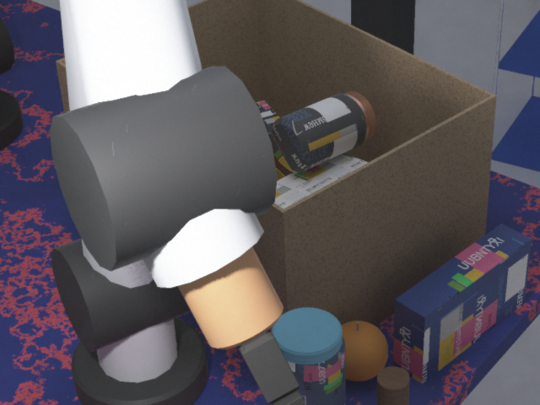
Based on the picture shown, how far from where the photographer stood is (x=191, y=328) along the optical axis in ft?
4.123

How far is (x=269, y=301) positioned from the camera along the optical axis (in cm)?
79.8

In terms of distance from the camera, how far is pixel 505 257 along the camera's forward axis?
1.239 m

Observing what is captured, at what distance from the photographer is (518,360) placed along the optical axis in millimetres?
2324

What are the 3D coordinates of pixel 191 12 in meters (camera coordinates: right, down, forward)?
(-0.097, -0.234, 1.456)

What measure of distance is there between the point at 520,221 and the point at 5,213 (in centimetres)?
64.2

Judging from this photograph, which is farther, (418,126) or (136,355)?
(418,126)

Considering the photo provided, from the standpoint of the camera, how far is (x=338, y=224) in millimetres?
1172

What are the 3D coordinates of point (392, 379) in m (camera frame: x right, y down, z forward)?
(0.116, 0.167, 1.115)

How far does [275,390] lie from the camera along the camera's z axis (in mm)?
795

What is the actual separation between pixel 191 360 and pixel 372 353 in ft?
0.611

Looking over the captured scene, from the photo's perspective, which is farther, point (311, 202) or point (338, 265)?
point (338, 265)

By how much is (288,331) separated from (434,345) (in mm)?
203

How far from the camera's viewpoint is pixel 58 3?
12.021ft

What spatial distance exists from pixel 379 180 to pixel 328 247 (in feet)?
0.278

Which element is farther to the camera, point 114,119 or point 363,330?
point 363,330

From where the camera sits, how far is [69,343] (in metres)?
1.297

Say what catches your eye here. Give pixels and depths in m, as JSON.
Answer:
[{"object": "jar", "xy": [314, 353], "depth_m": 1.051}]
